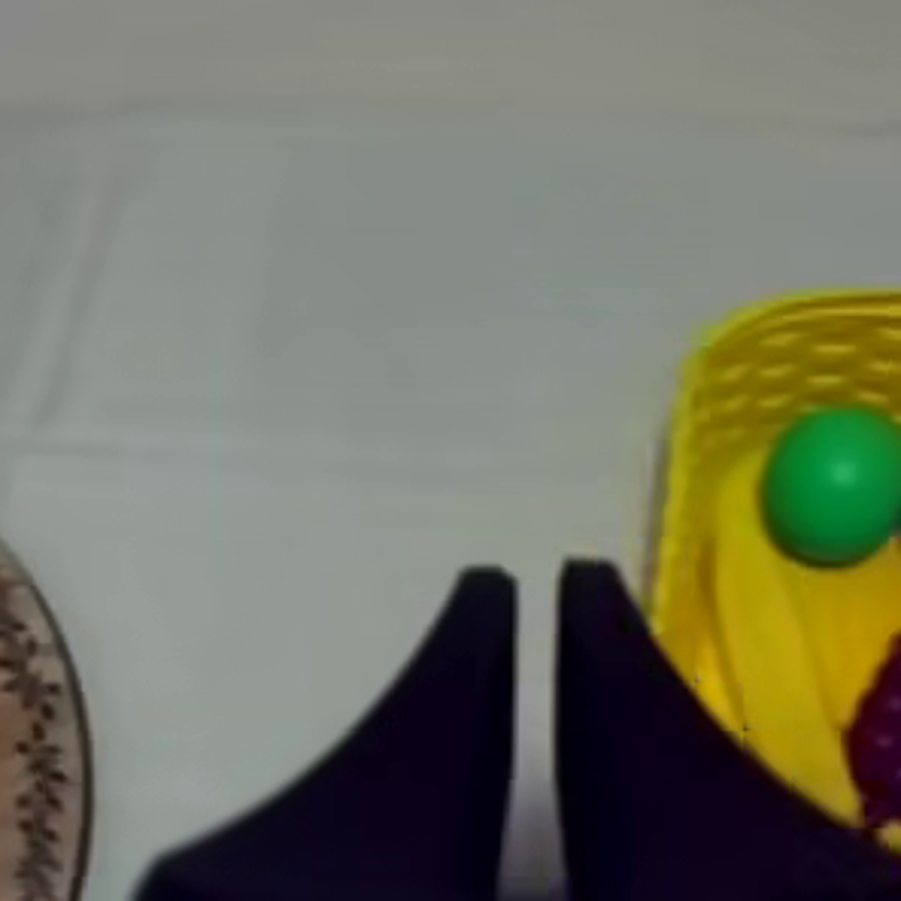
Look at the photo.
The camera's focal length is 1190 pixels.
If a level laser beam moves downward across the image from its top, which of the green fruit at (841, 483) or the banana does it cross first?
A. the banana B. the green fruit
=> B. the green fruit
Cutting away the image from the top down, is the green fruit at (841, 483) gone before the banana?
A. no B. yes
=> B. yes
